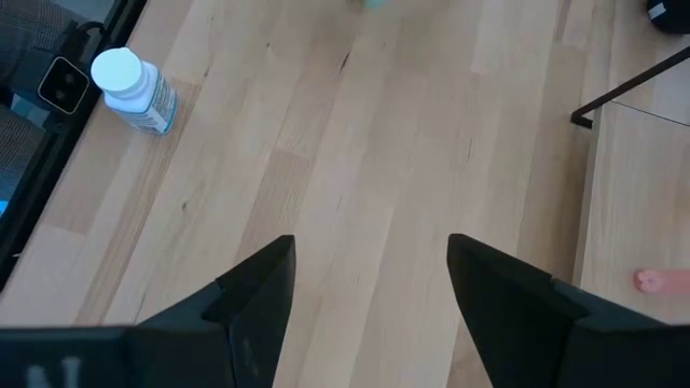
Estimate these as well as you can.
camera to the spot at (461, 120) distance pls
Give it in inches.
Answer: 15.9in
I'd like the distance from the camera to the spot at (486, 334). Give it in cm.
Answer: 8.9cm
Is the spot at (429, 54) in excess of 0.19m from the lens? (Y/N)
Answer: Y
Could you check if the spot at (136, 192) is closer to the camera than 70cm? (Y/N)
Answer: Y
